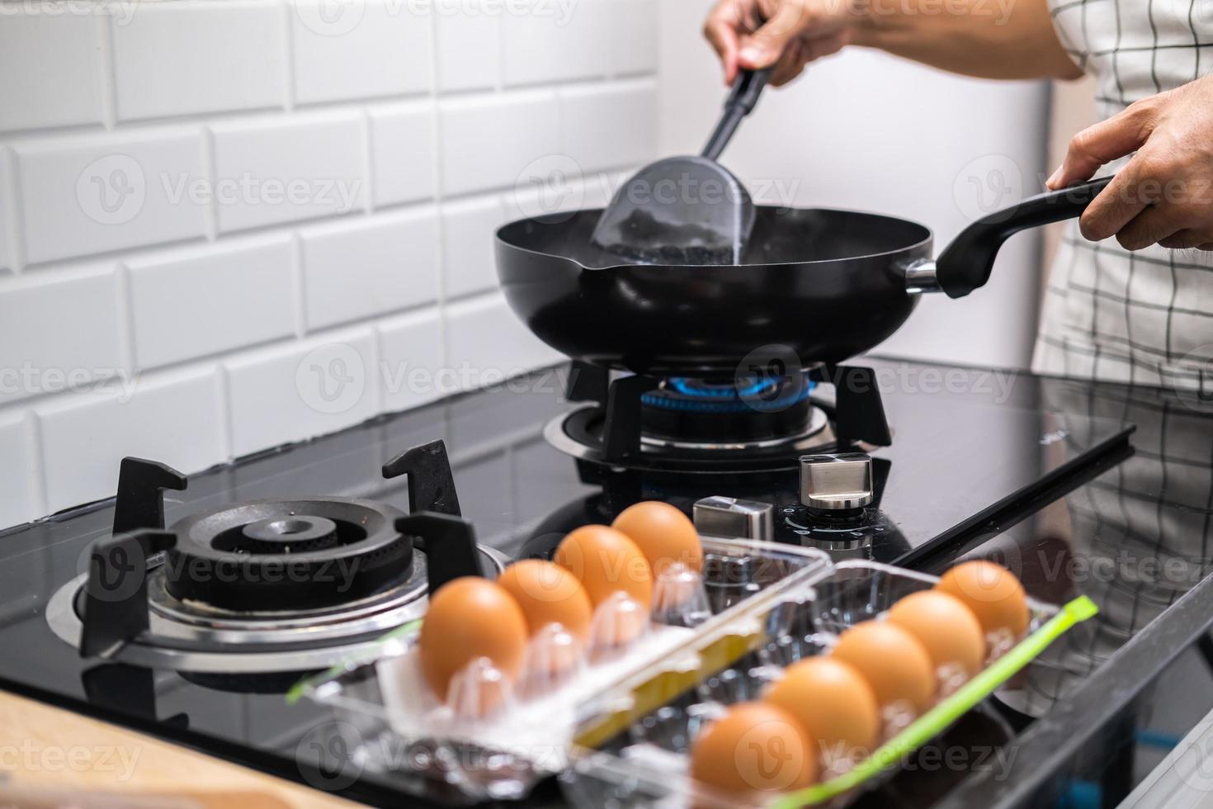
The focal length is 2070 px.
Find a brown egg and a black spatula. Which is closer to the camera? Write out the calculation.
Brown egg: pixel (753, 751), depth ≈ 79.2 cm
Black spatula: pixel (686, 199), depth ≈ 128.3 cm
Comparison: 79.2 < 128.3
Answer: brown egg
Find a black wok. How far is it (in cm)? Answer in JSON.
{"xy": [758, 294], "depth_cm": 116.2}
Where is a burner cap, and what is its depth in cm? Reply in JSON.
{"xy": [286, 553], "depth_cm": 98.7}
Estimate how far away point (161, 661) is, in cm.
93.8
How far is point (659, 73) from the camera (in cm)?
170.8
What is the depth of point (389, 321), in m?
1.418
